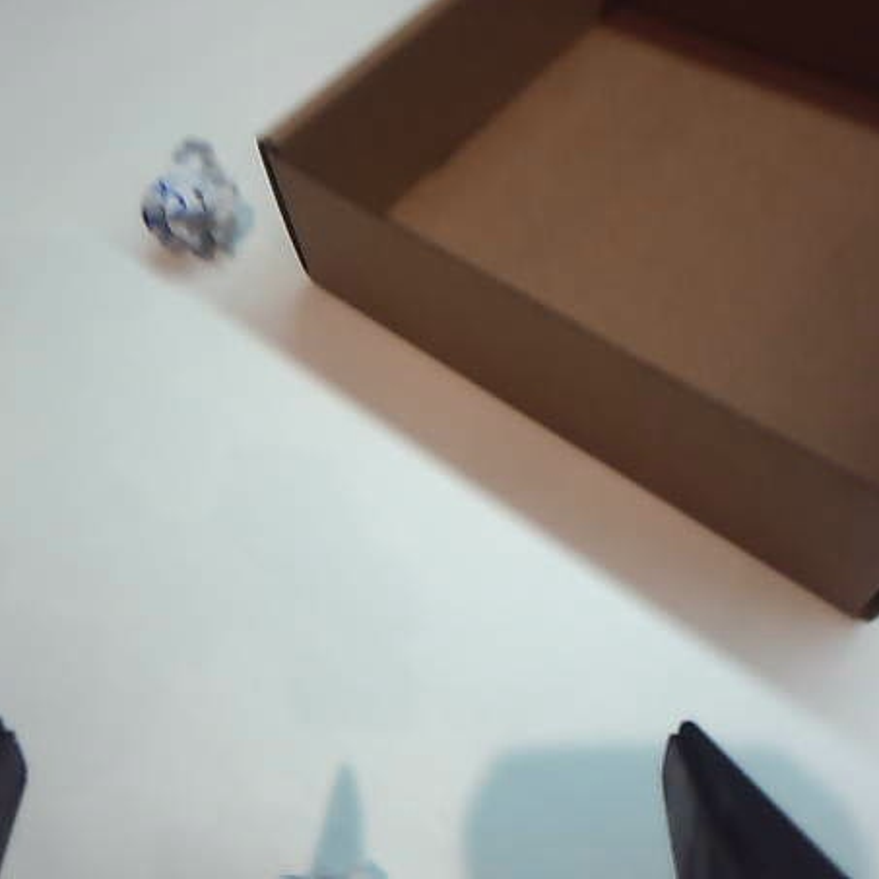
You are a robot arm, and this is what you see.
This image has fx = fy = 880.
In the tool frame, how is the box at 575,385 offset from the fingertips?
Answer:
right by 4.4 cm, down by 3.3 cm, forward by 13.9 cm
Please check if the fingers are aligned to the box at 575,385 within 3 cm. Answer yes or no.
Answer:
no
